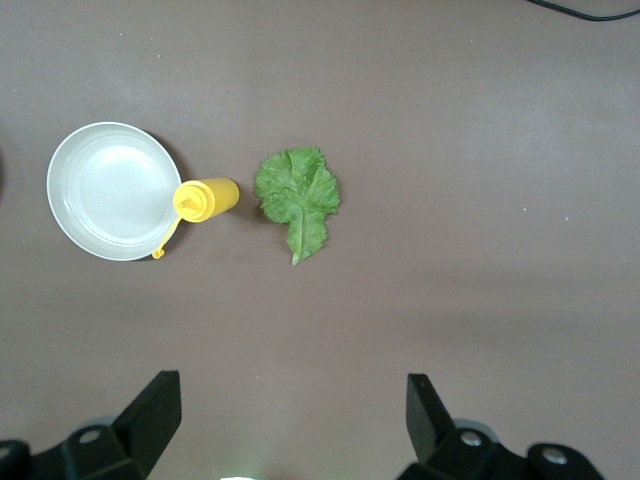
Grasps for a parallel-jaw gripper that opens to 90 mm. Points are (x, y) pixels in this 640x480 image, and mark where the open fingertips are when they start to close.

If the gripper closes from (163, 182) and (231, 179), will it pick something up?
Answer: No

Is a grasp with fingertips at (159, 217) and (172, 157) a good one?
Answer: No

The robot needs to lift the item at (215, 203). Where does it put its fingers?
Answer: [[191, 171], [208, 227]]

